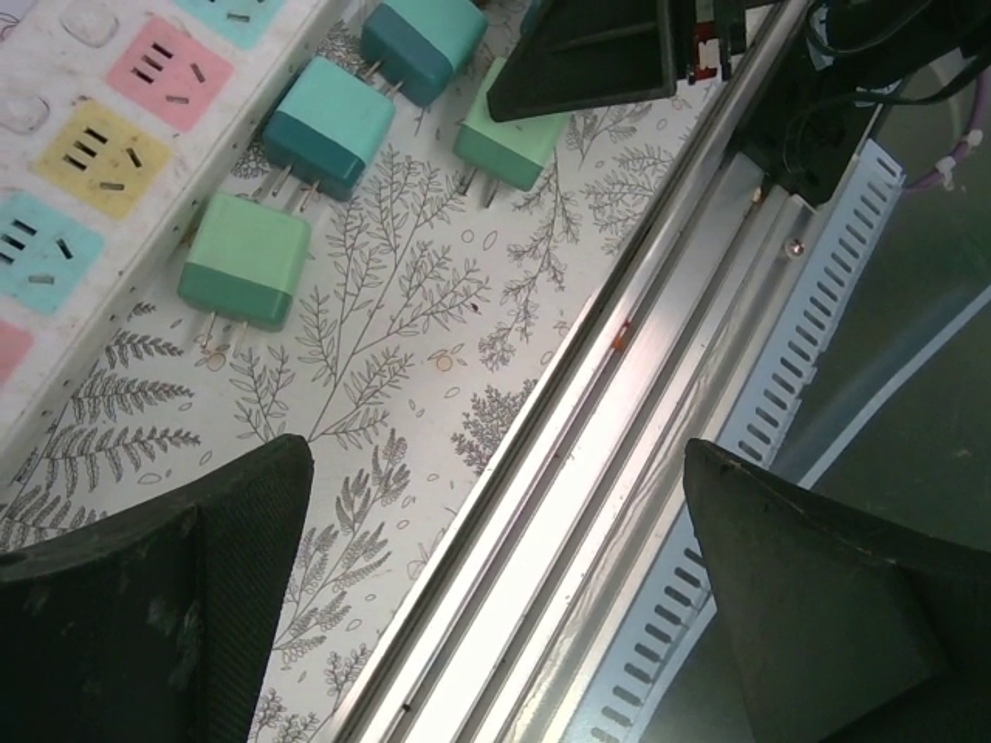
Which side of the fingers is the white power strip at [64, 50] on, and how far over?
158 millimeters left.

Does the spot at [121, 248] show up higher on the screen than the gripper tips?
Yes.

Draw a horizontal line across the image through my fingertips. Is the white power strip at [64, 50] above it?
Yes.

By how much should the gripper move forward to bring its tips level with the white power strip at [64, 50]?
Approx. 147 millimeters.

